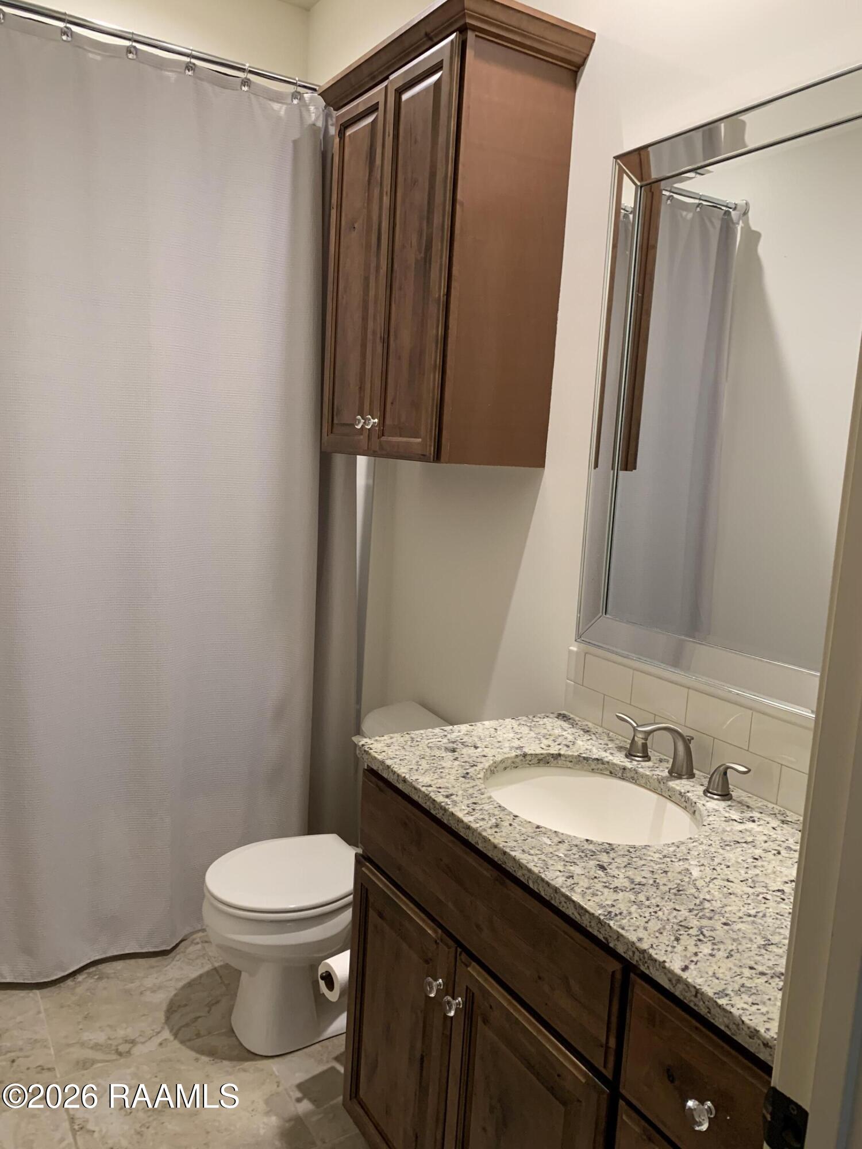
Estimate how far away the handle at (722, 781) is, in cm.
156.3
